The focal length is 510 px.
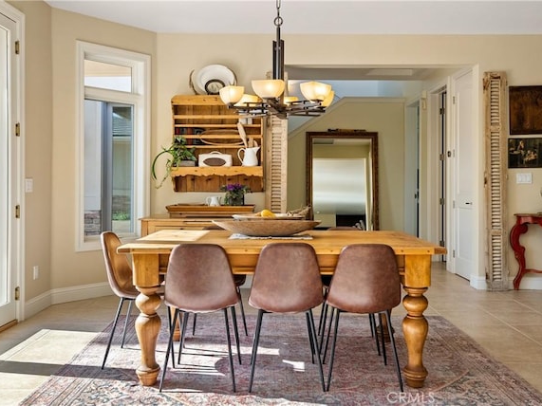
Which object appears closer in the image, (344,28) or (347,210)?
(344,28)

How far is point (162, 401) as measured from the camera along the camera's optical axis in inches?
102

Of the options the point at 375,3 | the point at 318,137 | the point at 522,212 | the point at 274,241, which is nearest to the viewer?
the point at 274,241

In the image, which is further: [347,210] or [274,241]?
[347,210]

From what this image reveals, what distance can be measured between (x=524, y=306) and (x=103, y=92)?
178 inches

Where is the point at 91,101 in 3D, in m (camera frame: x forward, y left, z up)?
(5.12, 1.78, 1.01)

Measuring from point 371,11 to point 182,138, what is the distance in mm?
2226

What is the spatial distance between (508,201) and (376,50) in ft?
7.04

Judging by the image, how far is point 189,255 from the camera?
2678 mm

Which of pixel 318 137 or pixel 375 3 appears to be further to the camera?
pixel 318 137

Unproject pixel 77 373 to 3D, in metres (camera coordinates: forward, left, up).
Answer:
(2.97, 1.12, -0.98)

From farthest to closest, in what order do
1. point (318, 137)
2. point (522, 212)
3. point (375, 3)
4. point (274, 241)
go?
point (318, 137) → point (522, 212) → point (375, 3) → point (274, 241)

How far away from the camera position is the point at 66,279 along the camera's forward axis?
4.91 m

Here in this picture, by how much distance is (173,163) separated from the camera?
5.27 m

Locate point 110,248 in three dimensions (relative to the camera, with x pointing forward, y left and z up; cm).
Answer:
(319, 99, -28)

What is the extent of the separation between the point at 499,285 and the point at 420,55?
102 inches

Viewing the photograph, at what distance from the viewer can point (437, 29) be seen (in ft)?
17.5

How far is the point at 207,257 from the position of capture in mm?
2679

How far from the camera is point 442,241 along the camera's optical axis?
23.8 feet

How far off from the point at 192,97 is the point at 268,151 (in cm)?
97

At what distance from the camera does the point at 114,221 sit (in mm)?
5320

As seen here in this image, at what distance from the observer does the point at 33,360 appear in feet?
10.5

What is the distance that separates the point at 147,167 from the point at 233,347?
257 cm
